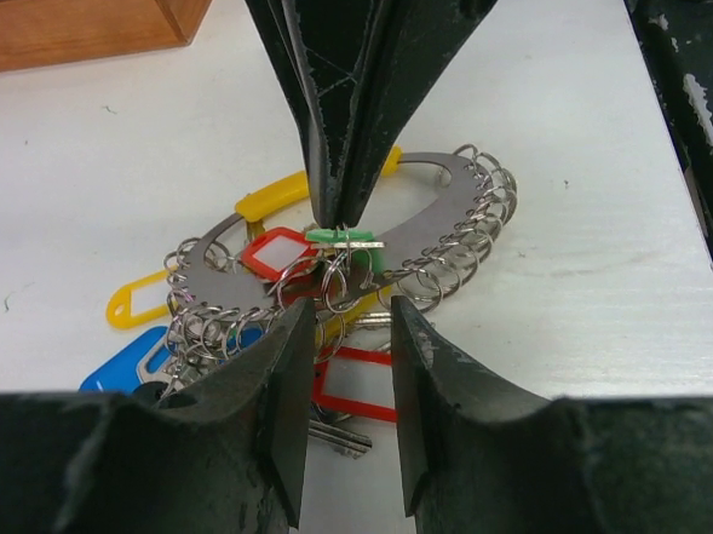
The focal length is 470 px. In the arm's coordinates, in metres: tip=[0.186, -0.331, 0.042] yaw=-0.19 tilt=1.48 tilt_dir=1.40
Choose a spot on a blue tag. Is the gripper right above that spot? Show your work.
Blue tag: at (116, 375)
Spot straight below the gripper: (375, 342)
Gap right in the picture ~ -0.105 m
Gap up in the picture ~ -0.005 m
Picture right, in the arm's axes = (cos(yaw), sin(yaw)) = (cos(-0.19), sin(-0.19)) = (0.982, -0.189)
Picture up, in the arm's axes = (-sin(yaw), cos(yaw)) = (0.189, 0.982)
Move = gap right * picture right + gap up * picture up = -0.105 * (0.982, -0.189) + (-0.005) * (0.189, 0.982) = (-0.104, 0.015) m
Goal = tip + move = (0.186, -0.331) + (-0.104, 0.015) = (0.082, -0.316) m
Length of the move = sqrt((-0.104)**2 + 0.015**2) = 0.105 m
Lined up (within 0.02 m)? 0.105 >= 0.02, so no
